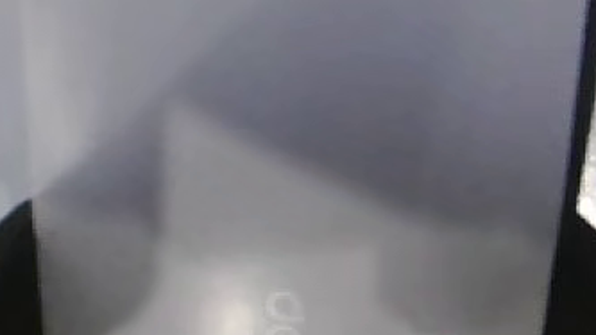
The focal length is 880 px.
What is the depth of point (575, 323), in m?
0.10
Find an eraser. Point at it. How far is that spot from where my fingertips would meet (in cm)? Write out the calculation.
Where the fingertips would meet: pixel (285, 251), depth ≈ 12.1 cm
Eraser: pixel (299, 156), depth ≈ 9.8 cm
Forward = object depth - fingertip depth = 9.8 - 12.1 = -2.3 cm
Right of the fingertips ≈ 0.2 cm
Down from the fingertips ≈ -1.5 cm
Straight-line distance = √(forward² + right² + down²) = √((-2.3)² + 0.2² + (-1.5)²) = 2.8 cm
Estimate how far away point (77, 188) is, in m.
0.10
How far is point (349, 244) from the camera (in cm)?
10.1
